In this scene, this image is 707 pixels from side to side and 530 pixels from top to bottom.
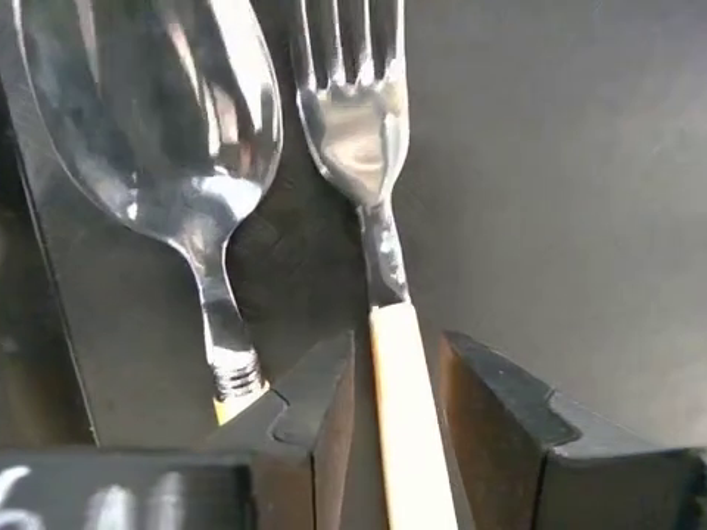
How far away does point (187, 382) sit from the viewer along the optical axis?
0.118m

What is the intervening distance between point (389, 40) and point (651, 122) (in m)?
0.079

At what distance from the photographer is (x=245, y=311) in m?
0.116

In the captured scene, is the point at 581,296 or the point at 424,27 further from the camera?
the point at 581,296

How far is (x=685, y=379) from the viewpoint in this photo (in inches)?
6.33

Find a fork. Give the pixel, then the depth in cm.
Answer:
(379, 265), 11.6 cm

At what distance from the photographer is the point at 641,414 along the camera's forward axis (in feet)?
0.526

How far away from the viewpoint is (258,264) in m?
0.113

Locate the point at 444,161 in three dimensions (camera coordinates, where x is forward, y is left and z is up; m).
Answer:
(0.117, -0.022, 0.025)

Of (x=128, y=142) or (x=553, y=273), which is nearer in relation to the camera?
(x=128, y=142)

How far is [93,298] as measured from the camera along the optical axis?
4.19 inches

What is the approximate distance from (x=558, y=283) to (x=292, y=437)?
103mm

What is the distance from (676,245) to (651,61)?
0.181 ft

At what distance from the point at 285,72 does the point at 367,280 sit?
0.168 feet

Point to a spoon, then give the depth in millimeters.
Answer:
(180, 147), 96 millimeters

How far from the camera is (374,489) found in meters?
0.142

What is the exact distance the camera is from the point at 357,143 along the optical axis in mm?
105

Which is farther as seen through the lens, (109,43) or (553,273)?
(553,273)

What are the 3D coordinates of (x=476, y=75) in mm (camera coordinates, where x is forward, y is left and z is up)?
(113, -29, 45)
